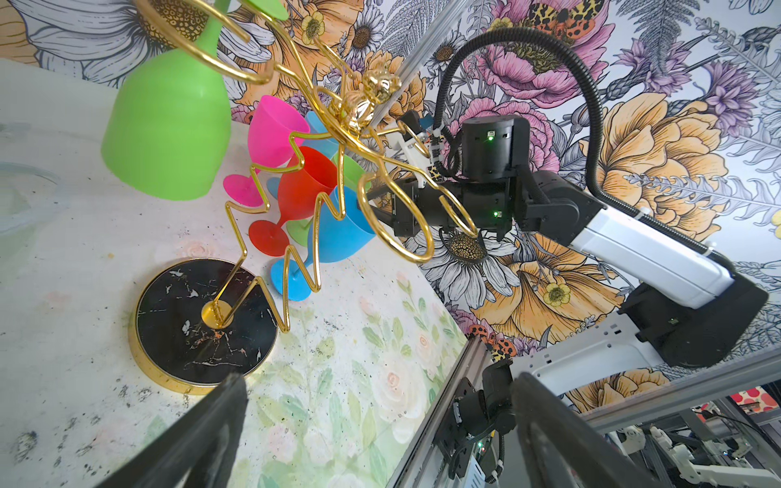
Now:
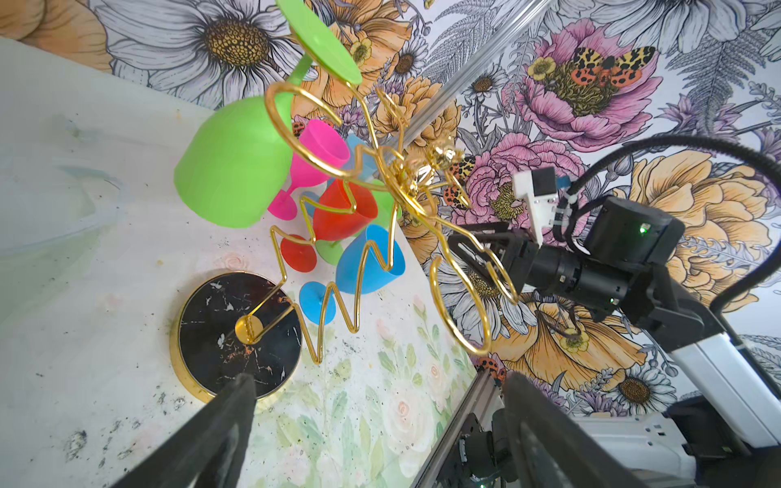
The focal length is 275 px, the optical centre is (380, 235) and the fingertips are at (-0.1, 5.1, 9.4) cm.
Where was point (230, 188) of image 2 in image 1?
[163, 152]
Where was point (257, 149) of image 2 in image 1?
[186, 105]
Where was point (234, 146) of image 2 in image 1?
[159, 103]
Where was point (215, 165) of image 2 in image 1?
[142, 127]
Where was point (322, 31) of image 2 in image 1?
out of view
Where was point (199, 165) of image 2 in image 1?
[125, 130]
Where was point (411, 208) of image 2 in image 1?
[354, 146]
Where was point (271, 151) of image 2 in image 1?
[203, 108]
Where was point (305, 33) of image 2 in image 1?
out of view
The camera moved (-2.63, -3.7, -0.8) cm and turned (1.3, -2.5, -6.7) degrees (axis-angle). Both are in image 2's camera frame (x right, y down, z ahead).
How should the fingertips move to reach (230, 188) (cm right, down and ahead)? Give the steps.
In image 1: (163, 152)
Lens distortion: small
With the camera's turn undone = (163, 152) rotated by (-1.3, 2.5, 6.7) degrees = (194, 138)
Shift in y = 138 - 188 = -50 px
Pixels from centre = 138 - 235 = -97 px
Depth = (focal length · move down - pixels from centre · move ahead) / shift = (275 · (-3.7) - (-97) · (-0.8)) / (-50) = (-1017.5 - 77.6) / (-50) = -1095.1 / (-50) = 21.9 cm
Right of the camera ≈ -11.9 cm
Down from the camera ≈ -3.5 cm
From the fingertips = (right, down, depth) - fingertips = (-11.9, -3.5, 21.9) - (-0.1, 5.1, 9.4) = (-11.8, -8.6, 12.5) cm
Would closing now pinch that exact spot? no
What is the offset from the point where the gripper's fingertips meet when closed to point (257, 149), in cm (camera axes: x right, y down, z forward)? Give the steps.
In image 1: (186, 105)
Lens distortion: small
With the camera's turn undone = (186, 105) rotated by (-1.3, 2.5, 6.7) degrees = (221, 96)
Shift in y = 96 - 149 = -53 px
Pixels from centre = 96 - 235 = -139 px
Depth = (focal length · move down - pixels from centre · move ahead) / shift = (275 · (-3.7) - (-139) · (-0.8)) / (-53) = (-1017.5 - 111.2) / (-53) = -1128.7 / (-53) = 21.3 cm
Right of the camera ≈ -9.5 cm
Down from the camera ≈ -6.2 cm
From the fingertips = (right, down, depth) - fingertips = (-9.5, -6.2, 21.3) - (-0.1, 5.1, 9.4) = (-9.4, -11.3, 11.9) cm
Would closing now pinch that exact spot? no
